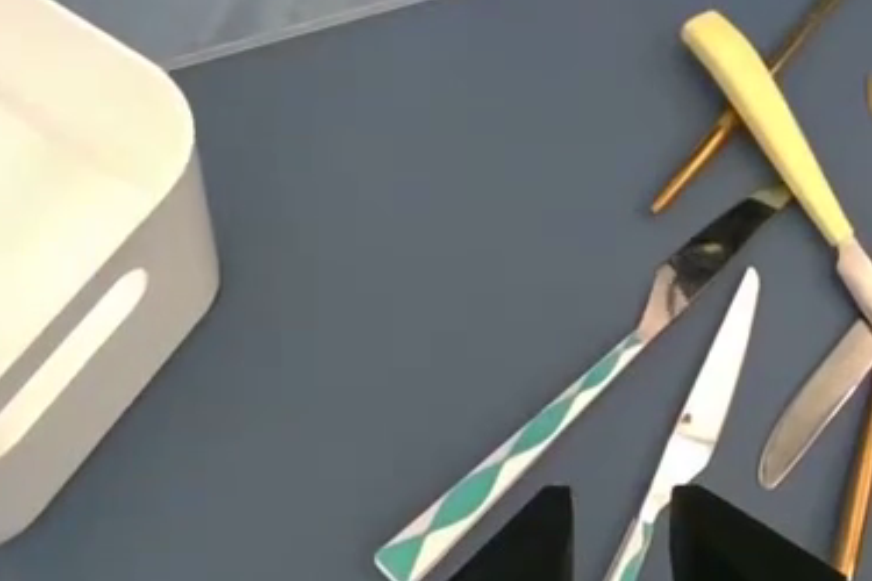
**Question:** What is the depth gap between the gripper fingertips and the gold utensil seen at (719,133), along the approach direction only?
(A) 12 centimetres
(B) 23 centimetres
**Answer:** (B)

**Question:** Alignment to the matt white plastic tub seen at (8,252), two components please: lateral and vertical.
(A) right 18 centimetres, up 1 centimetre
(B) left 18 centimetres, up 1 centimetre
**Answer:** (B)

**Question:** What's the sideways correction so the jaws line up with the green-and-white-handled knife seen at (710,400)?
(A) left 5 centimetres
(B) right 5 centimetres
**Answer:** (B)

**Question:** How far do I shift left or right to line up with the gold utensil seen at (719,133)?
(A) left 6 centimetres
(B) right 6 centimetres
**Answer:** (B)

**Question:** Looking at the wrist camera feed, what's the up/down separation between the gold utensil seen at (719,133) and the gripper's pointing line?
(A) up 5 centimetres
(B) down 5 centimetres
**Answer:** (A)

**Question:** After going 30 centimetres forward, am I still short of the matt white plastic tub seen at (8,252)?
(A) Yes
(B) No
**Answer:** (B)

